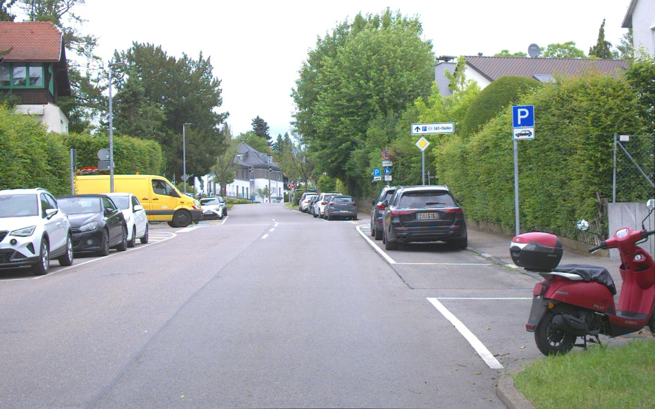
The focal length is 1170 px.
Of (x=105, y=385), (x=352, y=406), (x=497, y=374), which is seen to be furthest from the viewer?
(x=497, y=374)

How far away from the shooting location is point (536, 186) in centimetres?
2805

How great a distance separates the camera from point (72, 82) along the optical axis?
73.5 metres

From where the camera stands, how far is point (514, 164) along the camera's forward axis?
29747 millimetres

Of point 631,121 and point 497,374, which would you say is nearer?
point 497,374

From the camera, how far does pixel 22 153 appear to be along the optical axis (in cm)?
3207

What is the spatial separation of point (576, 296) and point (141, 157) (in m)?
55.2

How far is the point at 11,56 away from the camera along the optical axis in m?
56.5

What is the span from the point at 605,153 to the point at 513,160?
8505 mm

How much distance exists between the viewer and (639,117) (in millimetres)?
21901

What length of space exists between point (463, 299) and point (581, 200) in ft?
28.5

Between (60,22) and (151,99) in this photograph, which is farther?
(151,99)

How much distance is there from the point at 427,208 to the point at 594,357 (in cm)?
1681

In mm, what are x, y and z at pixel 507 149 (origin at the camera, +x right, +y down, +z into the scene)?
(4784, -1345, 30745)

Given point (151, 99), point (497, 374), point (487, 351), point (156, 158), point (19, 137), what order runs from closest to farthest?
point (497, 374) < point (487, 351) < point (19, 137) < point (156, 158) < point (151, 99)

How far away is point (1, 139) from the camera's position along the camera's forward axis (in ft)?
99.4

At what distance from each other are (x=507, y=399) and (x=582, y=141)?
49.0 ft

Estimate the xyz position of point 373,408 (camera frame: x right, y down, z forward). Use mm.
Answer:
(337, 1448, 8194)

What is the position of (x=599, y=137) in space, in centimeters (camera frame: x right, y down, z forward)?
(515, -117, 2198)

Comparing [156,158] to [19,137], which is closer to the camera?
[19,137]

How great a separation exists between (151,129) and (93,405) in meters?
69.1

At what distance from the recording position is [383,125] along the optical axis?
78.3 m

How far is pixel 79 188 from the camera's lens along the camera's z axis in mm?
40133
